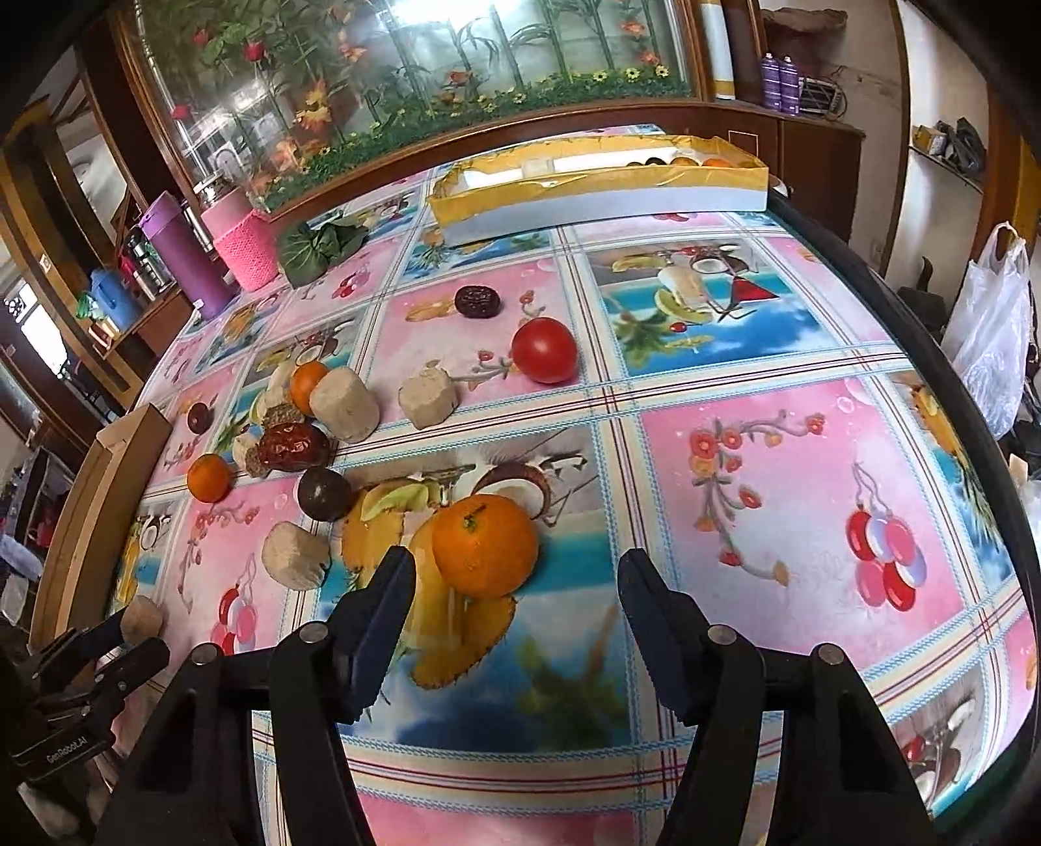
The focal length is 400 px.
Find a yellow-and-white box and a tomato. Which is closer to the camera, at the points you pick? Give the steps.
Yellow-and-white box: pixel (599, 179), depth: about 24.9 cm
Tomato: pixel (545, 350), depth: about 17.3 cm
Comparison: 17.3 < 24.9
Answer: tomato
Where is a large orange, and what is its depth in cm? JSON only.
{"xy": [485, 545], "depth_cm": 12.0}
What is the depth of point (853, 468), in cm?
12.2
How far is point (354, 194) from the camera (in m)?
1.044
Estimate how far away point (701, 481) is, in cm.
14.1
